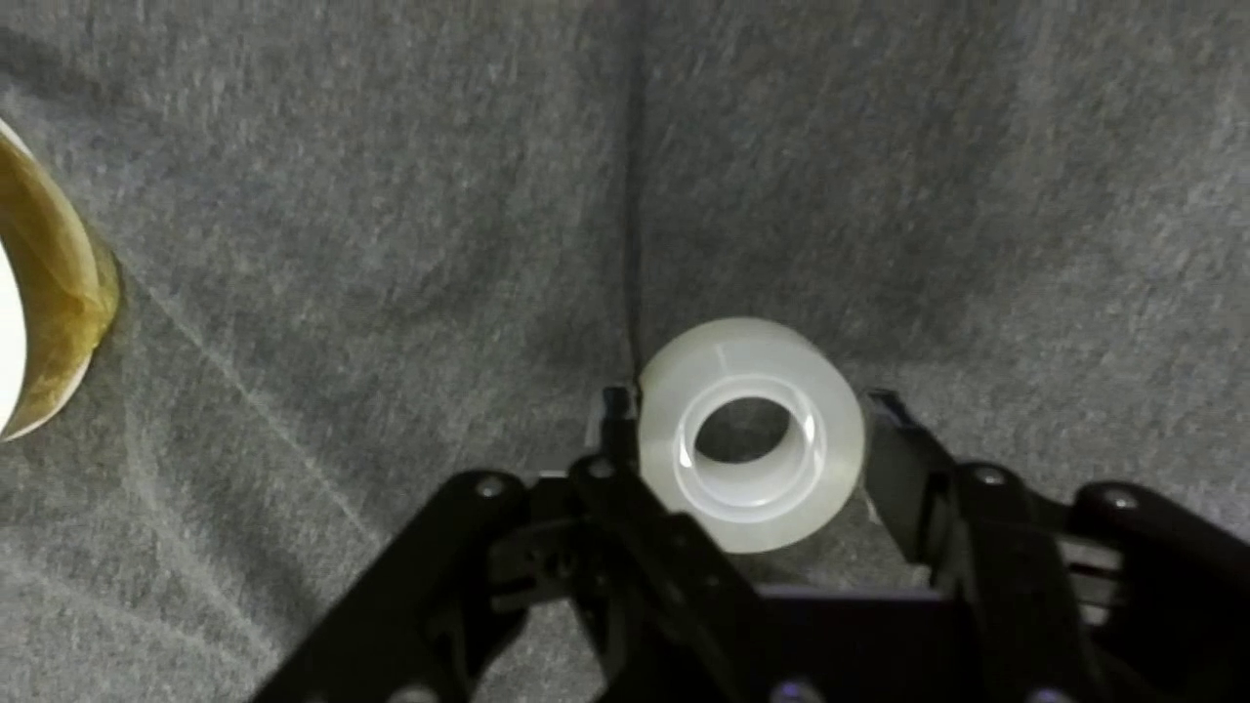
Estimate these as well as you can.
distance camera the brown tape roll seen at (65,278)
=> ~17.4 cm
